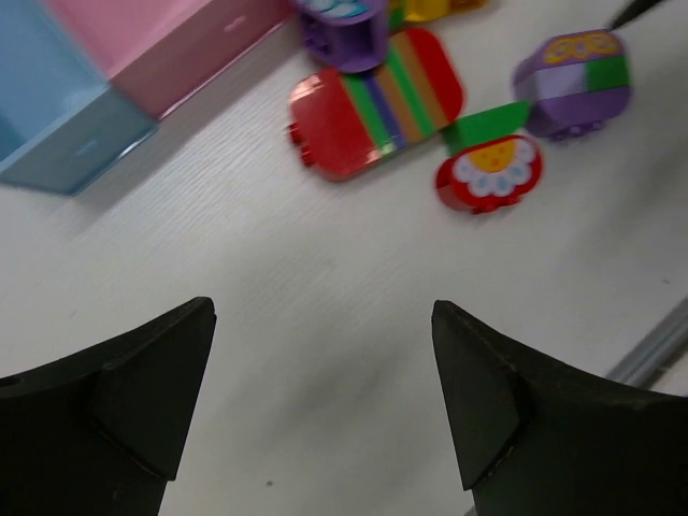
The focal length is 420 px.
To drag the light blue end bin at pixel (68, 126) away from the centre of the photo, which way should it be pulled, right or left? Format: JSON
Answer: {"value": "left"}
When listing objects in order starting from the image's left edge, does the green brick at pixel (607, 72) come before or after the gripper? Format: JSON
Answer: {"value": "after"}
